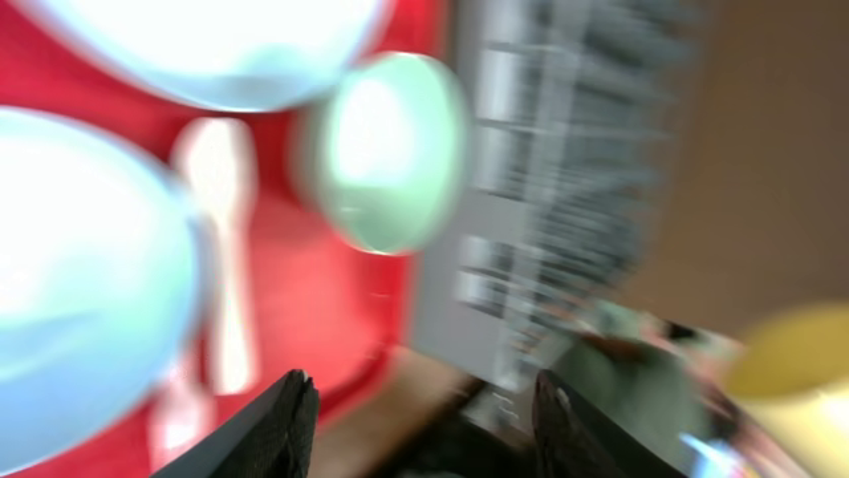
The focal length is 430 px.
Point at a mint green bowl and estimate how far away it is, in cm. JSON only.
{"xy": [378, 165], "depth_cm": 30.7}
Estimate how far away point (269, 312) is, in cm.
26.8
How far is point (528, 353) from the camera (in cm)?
41.4
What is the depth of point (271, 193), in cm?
24.7
